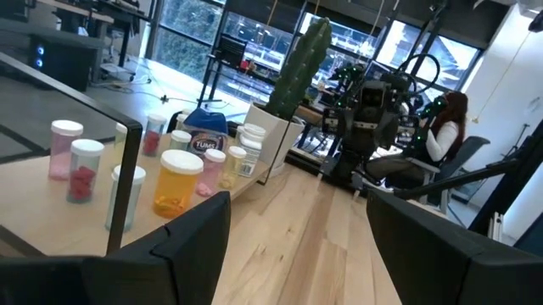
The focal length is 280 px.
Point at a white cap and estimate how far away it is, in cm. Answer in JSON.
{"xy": [181, 162], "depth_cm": 29.6}
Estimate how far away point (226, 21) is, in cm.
451.5
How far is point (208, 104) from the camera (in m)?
4.410
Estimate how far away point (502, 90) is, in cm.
382.8
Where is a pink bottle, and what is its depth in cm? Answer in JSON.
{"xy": [66, 130], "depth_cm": 28.0}
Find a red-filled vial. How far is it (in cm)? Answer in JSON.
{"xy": [155, 119], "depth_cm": 40.7}
